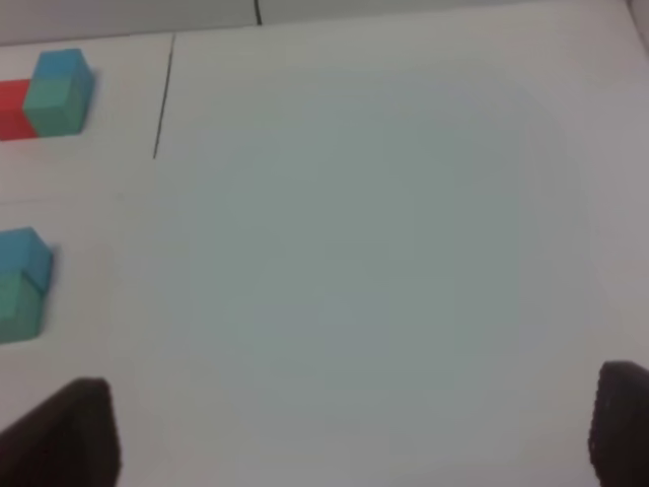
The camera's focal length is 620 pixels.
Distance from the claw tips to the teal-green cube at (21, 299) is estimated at 394 mm.
